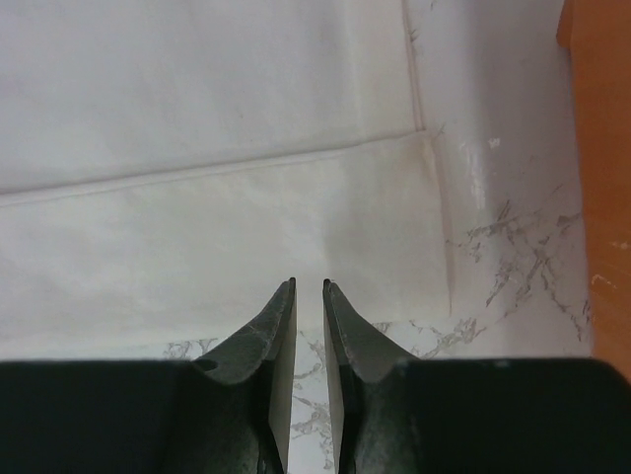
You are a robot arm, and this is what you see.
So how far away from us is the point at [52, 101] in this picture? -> 7.3 in
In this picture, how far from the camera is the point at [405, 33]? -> 6.7 in
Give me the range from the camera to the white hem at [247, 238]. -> 7.7 in
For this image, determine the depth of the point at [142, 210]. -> 7.7 in
